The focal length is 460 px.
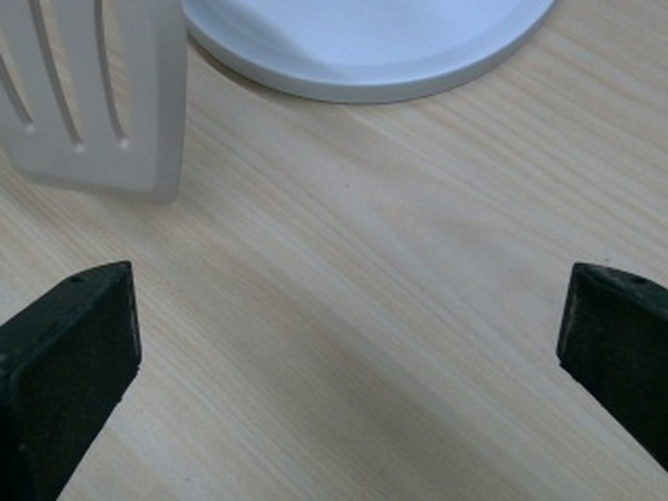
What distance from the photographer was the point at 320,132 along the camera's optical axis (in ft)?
0.663

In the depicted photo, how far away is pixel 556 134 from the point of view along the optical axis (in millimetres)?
203

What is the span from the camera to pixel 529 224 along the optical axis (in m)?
0.191

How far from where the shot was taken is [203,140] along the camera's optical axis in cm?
20.0

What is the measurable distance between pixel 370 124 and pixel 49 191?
14.5 cm

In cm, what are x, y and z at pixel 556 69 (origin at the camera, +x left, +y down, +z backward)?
(-10.2, -8.3, -21.4)

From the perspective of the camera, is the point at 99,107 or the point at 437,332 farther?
the point at 437,332

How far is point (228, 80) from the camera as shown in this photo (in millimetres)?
210

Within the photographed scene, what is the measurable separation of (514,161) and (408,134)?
0.047m

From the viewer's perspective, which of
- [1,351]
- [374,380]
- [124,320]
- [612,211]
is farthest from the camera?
[612,211]

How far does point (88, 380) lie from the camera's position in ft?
0.237

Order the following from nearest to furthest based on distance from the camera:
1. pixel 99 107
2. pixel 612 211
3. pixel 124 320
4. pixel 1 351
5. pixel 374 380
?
1. pixel 1 351
2. pixel 124 320
3. pixel 99 107
4. pixel 374 380
5. pixel 612 211

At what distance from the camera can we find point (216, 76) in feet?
0.691

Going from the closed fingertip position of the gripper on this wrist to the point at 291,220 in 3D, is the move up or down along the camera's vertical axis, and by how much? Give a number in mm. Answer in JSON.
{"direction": "up", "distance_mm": 19}

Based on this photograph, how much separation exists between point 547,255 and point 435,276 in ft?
0.152

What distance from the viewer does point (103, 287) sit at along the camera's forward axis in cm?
7.8

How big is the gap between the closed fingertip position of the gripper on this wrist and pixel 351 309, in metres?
0.068

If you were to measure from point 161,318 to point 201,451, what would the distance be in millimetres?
53

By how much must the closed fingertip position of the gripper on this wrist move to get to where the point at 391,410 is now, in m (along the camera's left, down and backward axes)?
(-0.019, 0.052, -0.055)

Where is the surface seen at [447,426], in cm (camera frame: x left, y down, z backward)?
(-4.1, 6.4, -16.7)

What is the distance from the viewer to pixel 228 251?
0.185 metres

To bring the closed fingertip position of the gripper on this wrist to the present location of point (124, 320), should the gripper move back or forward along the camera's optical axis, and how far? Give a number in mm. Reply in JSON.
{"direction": "back", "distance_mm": 30}

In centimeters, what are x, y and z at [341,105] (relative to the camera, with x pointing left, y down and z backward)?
(-0.3, -6.6, -20.7)

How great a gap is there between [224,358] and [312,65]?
5.11 inches

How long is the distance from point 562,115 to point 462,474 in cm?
15.6

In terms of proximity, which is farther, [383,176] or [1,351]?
[383,176]
